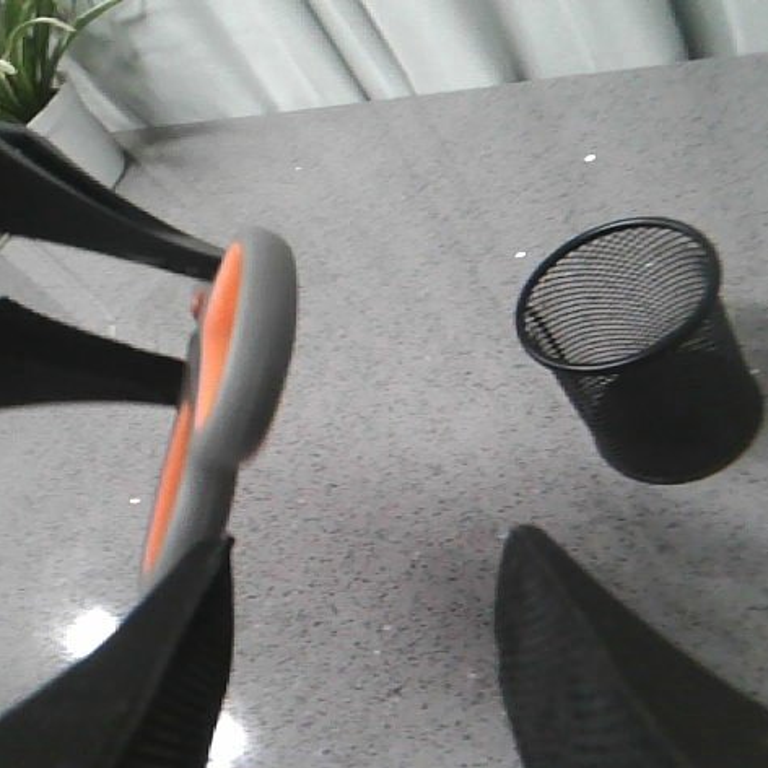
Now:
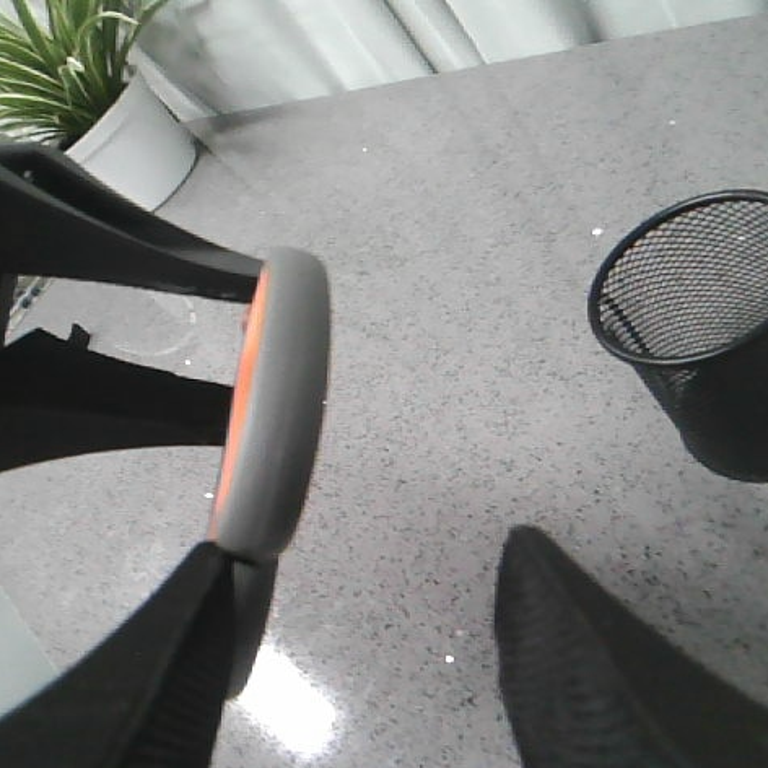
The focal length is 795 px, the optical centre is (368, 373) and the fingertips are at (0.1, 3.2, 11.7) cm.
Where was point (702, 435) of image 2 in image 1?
[614, 440]
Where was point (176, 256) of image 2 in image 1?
[149, 233]
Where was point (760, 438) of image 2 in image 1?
[666, 442]
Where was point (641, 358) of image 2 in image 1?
[563, 365]
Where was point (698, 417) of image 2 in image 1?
[612, 422]
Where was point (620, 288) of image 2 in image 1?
[544, 303]
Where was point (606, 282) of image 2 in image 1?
[531, 296]
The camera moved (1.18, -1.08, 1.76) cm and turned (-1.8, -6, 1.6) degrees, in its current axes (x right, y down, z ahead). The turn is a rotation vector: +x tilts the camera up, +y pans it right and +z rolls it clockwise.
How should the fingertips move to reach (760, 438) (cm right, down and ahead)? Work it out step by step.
In image 1: (666, 442)
Lens distortion: small
Without the rotation = (666, 442) rotated by (1.8, 6, -1.6) degrees = (766, 410)
Parallax in y = 410 - 438 = -28 px
Pixels from centre = 410 - 373 = 37 px
Depth = (focal length × move down - pixels from centre × move ahead) / parallax = (795 × (-1.08) - 37 × 1.76) / (-28) = (-858.6 - 65.12) / (-28) = -923.72 / (-28) = 33.0 cm
Right of the camera ≈ 16.1 cm
Down from the camera ≈ 2.7 cm
Offset = (right, down, depth) - fingertips = (16.1, 2.7, 33.0) - (0.1, 3.2, 11.7) = (16.0, -0.5, 21.3) cm
Between the fingers? no
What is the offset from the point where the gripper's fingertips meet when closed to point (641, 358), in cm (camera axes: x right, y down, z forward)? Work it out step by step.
In image 1: (563, 365)
Lens distortion: small
Without the rotation = (563, 365) rotated by (1.8, 6, -1.6) degrees = (653, 333)
Parallax in y = 333 - 358 = -25 px
Pixels from centre = 333 - 373 = -40 px
Depth = (focal length × move down - pixels from centre × move ahead) / parallax = (795 × (-1.08) - (-40) × 1.76) / (-25) = (-858.6 - (-70.4)) / (-25) = -788.2 / (-25) = 31.5 cm
Right of the camera = (x - centre x) × depth / focal length = (641 - 368) × 31.5 / 795 = 10.8 cm
Down from the camera = (y - centre y) × depth / focal length = (358 - 373) × 31.5 / 795 = -0.6 cm
Offset = (right, down, depth) - fingertips = (10.8, -0.6, 31.5) - (0.1, 3.2, 11.7) = (10.7, -3.8, 19.8) cm
Between the fingers? no
